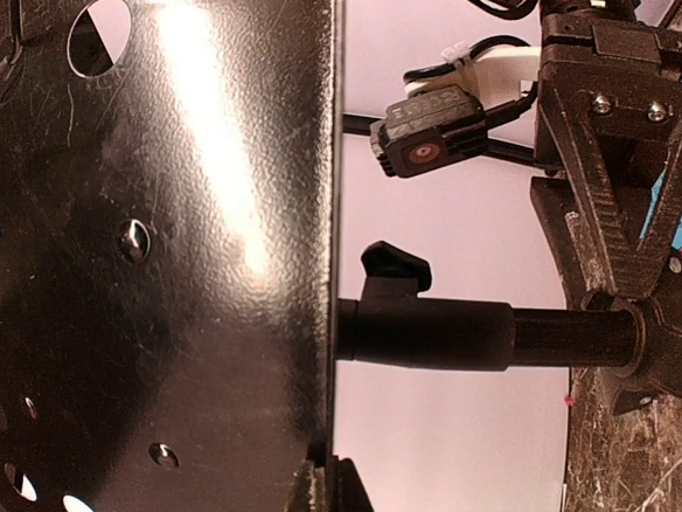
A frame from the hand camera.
If I'm looking through this camera, how far away is the spot at pixel 20,330? Answer in inches. Answer: 4.2 inches
Not the pixel distance, the real one: how far is the spot at pixel 117,348 from the spot at pixel 20,330? Answer in inches. Answer: 2.0 inches
distance from camera to the spot at pixel 117,348? Answer in inches. Answer: 3.8 inches
